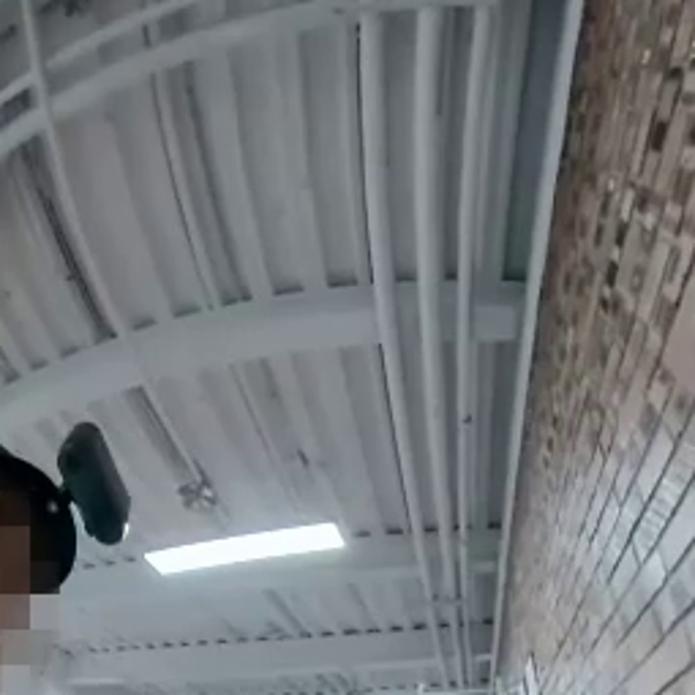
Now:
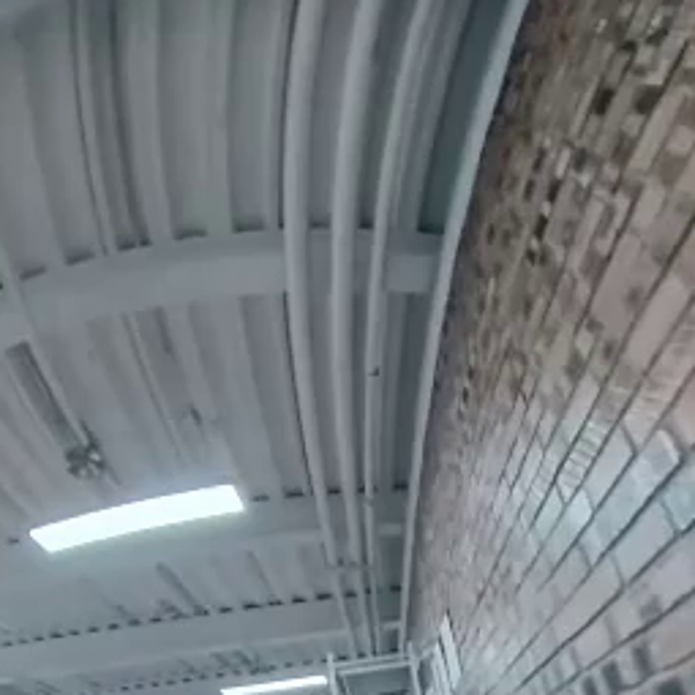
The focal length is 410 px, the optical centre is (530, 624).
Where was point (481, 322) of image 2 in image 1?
[562, 371]
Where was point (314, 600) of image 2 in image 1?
[410, 630]
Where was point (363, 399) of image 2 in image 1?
[457, 443]
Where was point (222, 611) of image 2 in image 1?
[323, 635]
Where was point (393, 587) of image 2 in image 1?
[486, 621]
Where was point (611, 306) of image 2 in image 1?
[683, 356]
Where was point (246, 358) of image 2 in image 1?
[348, 404]
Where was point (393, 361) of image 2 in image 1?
[487, 405]
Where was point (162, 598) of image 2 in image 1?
[268, 619]
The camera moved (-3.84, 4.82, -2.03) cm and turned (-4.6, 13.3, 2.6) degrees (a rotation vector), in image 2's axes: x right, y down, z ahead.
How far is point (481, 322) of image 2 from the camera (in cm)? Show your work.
In image 1: (562, 371)
Lens distortion: too large to triangulate
Estimated depth ~ 89.6 cm
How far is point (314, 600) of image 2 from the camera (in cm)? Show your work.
In image 1: (410, 630)
Lens distortion: too large to triangulate
Estimated depth ~ 382.9 cm
